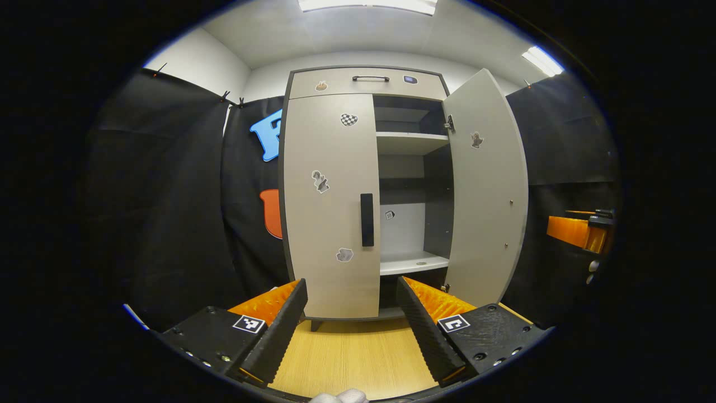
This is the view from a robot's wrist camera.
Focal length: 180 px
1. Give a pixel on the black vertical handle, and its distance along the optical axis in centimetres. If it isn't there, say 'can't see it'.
column 366, row 220, 45.1 centimetres
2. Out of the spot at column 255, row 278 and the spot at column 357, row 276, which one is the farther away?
The spot at column 255, row 278
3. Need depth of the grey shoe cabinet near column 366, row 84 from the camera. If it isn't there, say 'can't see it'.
Approx. 44.0 centimetres
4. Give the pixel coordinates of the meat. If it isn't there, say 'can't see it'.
can't see it
